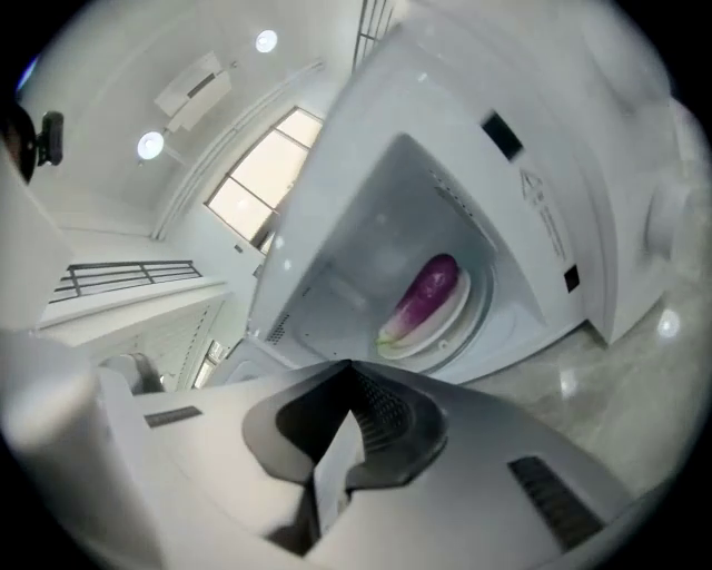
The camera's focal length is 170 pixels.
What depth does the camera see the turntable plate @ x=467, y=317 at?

The camera is 178 mm from the turntable plate @ x=467, y=317.

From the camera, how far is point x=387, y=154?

Somewhere near 70 mm.

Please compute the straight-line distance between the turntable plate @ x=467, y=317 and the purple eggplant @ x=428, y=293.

About 58 mm.

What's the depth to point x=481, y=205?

Roughly 71 mm.

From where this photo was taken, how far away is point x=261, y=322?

Close to 193 mm.

